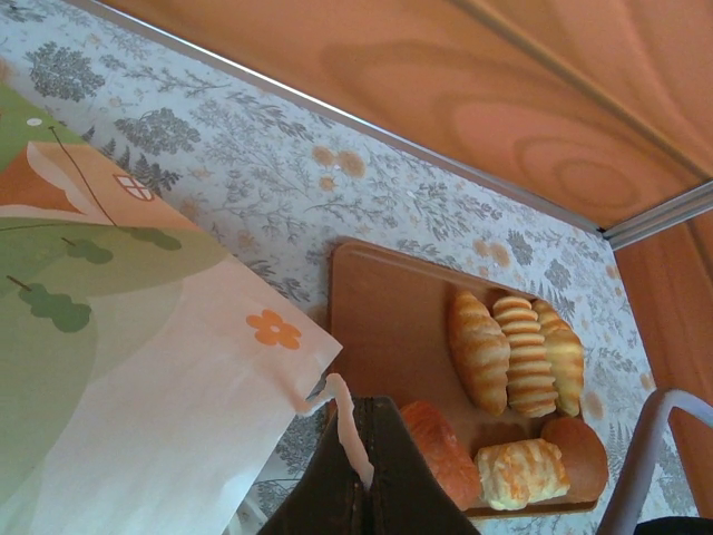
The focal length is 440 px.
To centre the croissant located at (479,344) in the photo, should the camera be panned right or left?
right
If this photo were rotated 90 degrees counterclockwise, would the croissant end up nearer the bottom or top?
top
